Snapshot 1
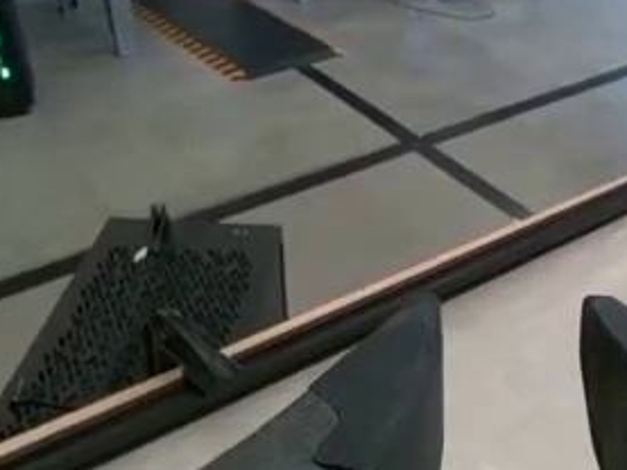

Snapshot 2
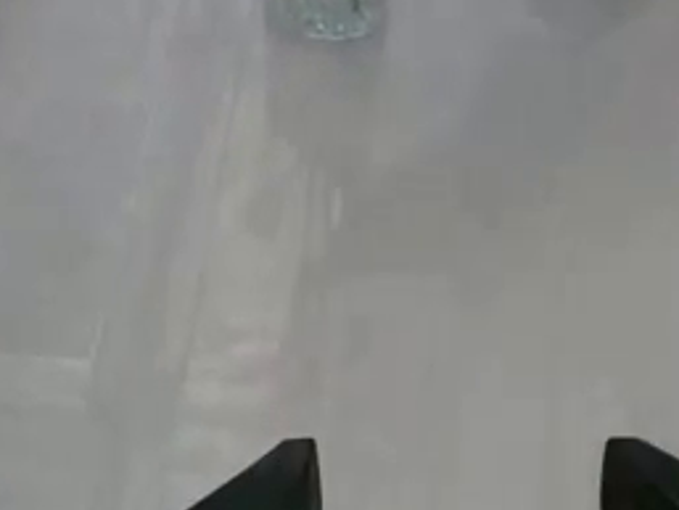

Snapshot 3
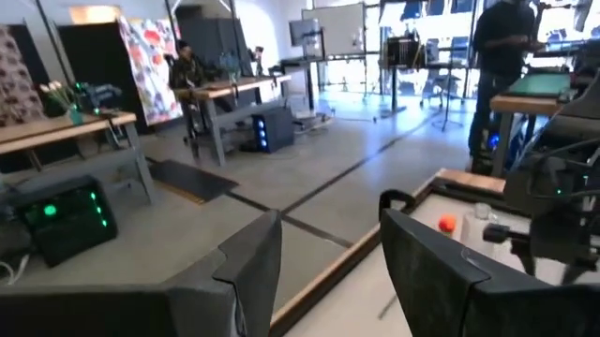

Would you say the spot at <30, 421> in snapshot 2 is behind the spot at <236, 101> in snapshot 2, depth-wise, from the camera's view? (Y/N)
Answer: N.
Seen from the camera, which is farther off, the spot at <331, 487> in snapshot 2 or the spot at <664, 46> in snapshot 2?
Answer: The spot at <664, 46> in snapshot 2.
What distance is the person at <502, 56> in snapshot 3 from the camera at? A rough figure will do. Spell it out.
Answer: Two hundred thirty-six centimetres.
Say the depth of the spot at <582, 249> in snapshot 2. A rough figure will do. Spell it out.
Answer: Thirty-nine centimetres.
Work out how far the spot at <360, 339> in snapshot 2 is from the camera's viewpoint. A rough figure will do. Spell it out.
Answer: Thirty-five centimetres.
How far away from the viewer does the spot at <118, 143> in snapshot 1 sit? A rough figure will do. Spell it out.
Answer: Two hundred forty-two centimetres.
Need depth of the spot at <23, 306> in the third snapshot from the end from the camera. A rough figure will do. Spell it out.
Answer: One hundred eighty-one centimetres.
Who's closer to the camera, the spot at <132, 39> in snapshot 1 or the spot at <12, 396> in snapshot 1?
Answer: The spot at <12, 396> in snapshot 1.
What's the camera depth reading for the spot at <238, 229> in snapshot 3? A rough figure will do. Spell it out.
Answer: Two hundred thirty-one centimetres.
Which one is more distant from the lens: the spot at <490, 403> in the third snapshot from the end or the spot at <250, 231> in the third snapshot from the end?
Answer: The spot at <250, 231> in the third snapshot from the end.
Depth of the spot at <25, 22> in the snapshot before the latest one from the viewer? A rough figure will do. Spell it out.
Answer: Forty-three centimetres.
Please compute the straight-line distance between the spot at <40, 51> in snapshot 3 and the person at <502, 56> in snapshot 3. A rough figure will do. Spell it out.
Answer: Four hundred ninety-nine centimetres.
